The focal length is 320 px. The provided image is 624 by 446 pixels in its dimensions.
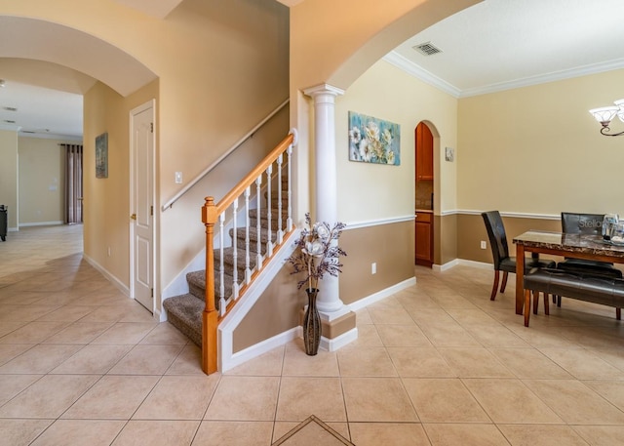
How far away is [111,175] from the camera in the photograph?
4152 mm

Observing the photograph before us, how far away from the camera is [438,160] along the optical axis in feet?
16.2

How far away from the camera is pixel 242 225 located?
371 cm

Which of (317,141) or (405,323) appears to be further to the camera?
(405,323)

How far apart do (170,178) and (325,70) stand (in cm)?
171

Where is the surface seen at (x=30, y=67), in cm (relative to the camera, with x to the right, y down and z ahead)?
(-357, -197, 409)

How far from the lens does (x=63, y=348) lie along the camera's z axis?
98.7 inches

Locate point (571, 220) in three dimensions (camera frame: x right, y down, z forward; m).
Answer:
(2.99, -0.03, 3.71)

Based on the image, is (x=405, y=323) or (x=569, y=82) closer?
(x=405, y=323)

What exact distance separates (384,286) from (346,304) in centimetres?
69

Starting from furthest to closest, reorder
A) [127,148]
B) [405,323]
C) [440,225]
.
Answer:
[440,225]
[127,148]
[405,323]

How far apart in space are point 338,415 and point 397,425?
32 cm

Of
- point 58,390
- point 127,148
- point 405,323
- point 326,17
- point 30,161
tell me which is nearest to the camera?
point 58,390

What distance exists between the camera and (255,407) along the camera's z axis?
185cm

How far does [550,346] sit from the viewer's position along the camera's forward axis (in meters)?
2.58

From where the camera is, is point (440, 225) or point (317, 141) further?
point (440, 225)

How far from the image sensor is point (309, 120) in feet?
9.00

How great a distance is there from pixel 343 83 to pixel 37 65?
4057 millimetres

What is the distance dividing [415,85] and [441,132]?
960 mm

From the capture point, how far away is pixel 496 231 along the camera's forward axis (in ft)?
11.9

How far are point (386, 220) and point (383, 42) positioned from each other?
197 centimetres

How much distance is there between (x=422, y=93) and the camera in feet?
14.3

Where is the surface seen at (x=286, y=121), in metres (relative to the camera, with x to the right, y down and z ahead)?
(-0.33, -1.28, 4.06)
